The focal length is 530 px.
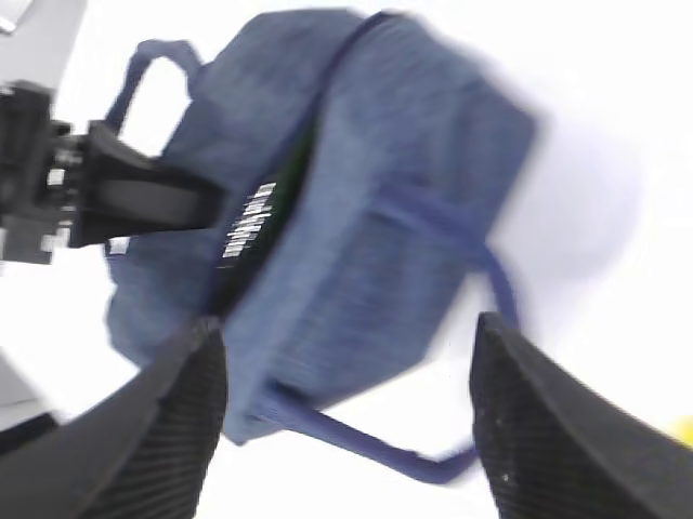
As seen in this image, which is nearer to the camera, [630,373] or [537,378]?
[537,378]

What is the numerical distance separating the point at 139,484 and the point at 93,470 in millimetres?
11

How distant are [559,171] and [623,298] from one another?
0.07 meters

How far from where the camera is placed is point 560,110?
11.32 inches

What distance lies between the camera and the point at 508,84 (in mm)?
312

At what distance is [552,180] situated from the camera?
294mm

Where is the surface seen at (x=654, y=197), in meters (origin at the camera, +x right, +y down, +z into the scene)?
(0.146, -0.020, 0.256)

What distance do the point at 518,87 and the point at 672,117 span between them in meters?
0.09

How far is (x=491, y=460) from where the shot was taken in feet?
0.34

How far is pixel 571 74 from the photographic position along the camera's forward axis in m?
0.28

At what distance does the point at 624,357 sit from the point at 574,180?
9.6 cm

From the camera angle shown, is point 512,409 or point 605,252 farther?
point 605,252

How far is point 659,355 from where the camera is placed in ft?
0.87

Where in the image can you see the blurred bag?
[368, 216]

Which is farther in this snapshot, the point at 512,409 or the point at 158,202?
the point at 158,202

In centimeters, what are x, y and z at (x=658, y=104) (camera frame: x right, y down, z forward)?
(14.5, -6.4, 25.1)

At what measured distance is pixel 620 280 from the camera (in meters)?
0.28

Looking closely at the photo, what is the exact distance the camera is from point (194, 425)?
0.10m
